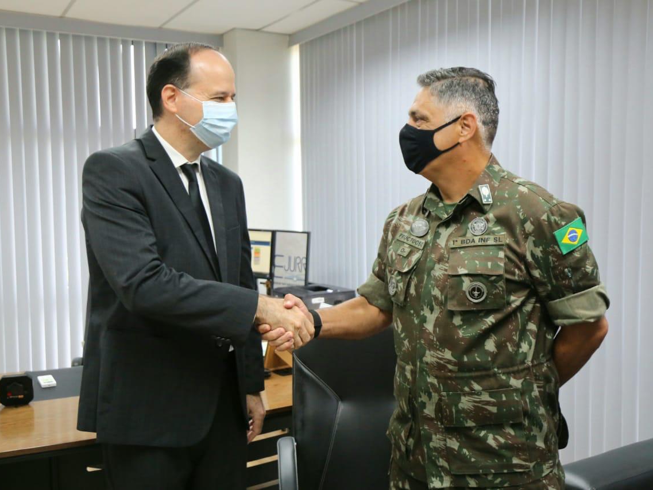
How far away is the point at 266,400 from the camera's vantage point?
218cm

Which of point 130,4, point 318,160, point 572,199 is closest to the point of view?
point 572,199

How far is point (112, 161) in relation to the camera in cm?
150

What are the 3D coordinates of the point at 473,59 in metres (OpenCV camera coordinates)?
(0.80, -1.01, 3.30)

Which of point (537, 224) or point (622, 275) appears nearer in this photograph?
point (537, 224)

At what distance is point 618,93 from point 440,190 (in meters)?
1.48

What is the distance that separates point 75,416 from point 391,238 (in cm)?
127

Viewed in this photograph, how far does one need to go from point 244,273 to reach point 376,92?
8.32ft

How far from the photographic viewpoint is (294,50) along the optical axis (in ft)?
16.2

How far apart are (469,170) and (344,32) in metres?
3.08

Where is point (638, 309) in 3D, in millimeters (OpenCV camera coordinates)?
(1323, 275, 2582)

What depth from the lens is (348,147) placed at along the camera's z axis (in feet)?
14.3

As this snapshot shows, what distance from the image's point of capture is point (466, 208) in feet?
4.78

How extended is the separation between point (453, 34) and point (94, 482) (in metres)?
2.85

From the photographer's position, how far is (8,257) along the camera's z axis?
4321 millimetres

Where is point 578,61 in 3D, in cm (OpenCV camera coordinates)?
(114, -83, 276)

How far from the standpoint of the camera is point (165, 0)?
3.88m

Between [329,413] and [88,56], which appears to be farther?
[88,56]

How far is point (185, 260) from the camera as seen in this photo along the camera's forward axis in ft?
5.10

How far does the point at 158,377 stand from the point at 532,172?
220 cm

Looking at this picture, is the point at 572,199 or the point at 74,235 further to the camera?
the point at 74,235

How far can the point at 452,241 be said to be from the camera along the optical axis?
1.44 meters

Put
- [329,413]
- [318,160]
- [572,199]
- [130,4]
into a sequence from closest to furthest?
[329,413]
[572,199]
[130,4]
[318,160]
